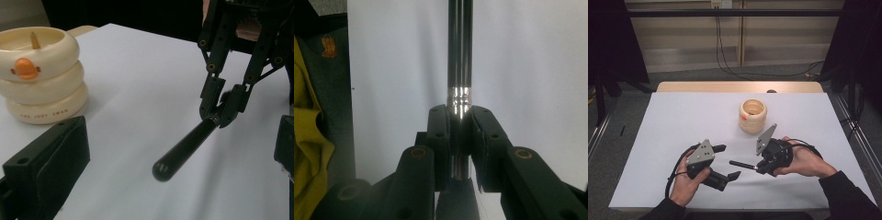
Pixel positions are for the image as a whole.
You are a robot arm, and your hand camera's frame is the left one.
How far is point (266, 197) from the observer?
192 mm

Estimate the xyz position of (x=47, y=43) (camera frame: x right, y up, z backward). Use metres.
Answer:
(-0.133, 0.089, -0.275)

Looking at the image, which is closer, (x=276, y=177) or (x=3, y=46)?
(x=276, y=177)

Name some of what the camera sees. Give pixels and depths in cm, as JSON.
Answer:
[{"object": "handle", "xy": [182, 150], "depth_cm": 11.9}]

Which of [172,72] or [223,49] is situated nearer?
[223,49]

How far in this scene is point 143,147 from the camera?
243 millimetres

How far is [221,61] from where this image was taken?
0.17m

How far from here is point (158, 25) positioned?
3.494 ft

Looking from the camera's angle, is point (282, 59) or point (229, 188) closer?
point (282, 59)

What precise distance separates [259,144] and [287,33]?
0.516ft

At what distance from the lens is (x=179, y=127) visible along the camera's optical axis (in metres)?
0.27

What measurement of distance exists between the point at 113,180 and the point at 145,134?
0.241 ft

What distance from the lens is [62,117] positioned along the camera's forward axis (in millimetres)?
268

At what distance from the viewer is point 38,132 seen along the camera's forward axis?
0.26m

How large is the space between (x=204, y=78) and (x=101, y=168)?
0.836 feet

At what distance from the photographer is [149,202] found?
0.19 m

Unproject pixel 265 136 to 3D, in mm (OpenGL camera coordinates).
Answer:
(160, -36, -259)

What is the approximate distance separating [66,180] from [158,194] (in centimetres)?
13.9
